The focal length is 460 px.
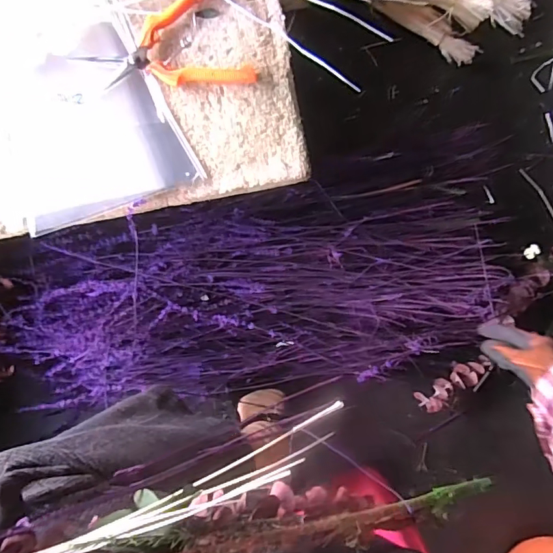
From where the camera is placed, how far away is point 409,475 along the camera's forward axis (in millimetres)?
723

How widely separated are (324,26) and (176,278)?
0.541 m

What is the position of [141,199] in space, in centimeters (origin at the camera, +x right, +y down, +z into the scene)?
(-14.3, -8.1, 48.9)

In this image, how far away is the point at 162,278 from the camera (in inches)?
22.58

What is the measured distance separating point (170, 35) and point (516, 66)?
0.607 m

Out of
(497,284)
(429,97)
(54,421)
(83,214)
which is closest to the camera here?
(83,214)

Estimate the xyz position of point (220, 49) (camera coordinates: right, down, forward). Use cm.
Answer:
(-6.2, -25.0, 50.9)

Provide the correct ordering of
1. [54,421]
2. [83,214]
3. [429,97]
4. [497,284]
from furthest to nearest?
[429,97] → [54,421] → [497,284] → [83,214]

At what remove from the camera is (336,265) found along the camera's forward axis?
2.000 feet

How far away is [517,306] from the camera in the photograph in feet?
2.300

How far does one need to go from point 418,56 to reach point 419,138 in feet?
0.606

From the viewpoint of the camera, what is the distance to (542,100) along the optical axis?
78.8 centimetres

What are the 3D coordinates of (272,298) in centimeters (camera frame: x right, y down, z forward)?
(-0.6, 3.0, 63.6)

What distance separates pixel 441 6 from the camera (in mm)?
749

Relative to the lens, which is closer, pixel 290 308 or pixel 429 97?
pixel 290 308

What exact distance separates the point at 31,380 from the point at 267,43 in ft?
1.796

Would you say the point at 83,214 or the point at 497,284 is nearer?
the point at 83,214

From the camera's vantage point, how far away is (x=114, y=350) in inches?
24.68

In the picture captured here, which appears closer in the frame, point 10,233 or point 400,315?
point 10,233

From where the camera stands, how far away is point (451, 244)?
2.067 ft

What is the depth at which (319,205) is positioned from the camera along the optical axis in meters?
0.608

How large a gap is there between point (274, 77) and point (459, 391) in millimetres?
554

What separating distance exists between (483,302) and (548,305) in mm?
222
